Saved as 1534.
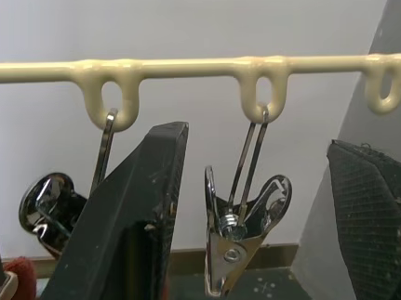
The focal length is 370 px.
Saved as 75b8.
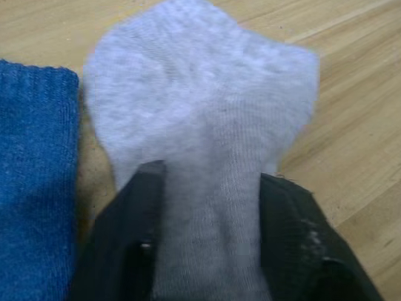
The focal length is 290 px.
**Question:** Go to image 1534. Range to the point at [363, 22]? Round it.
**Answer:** 0.64 metres

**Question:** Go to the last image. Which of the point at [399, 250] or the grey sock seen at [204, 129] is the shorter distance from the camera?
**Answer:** The grey sock seen at [204, 129]

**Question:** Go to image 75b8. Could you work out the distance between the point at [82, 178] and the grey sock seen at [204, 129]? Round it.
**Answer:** 0.05 metres

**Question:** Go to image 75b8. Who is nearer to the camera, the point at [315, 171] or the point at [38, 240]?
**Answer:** The point at [38, 240]

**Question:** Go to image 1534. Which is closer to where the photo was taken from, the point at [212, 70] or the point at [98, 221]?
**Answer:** The point at [98, 221]

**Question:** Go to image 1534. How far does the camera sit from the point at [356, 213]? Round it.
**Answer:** 0.08 metres

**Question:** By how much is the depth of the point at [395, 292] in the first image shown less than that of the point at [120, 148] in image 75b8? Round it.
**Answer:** 0.04 metres

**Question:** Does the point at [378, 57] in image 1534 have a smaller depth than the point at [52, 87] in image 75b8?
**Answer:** Nope

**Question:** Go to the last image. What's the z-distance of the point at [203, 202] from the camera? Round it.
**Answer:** 0.09 metres

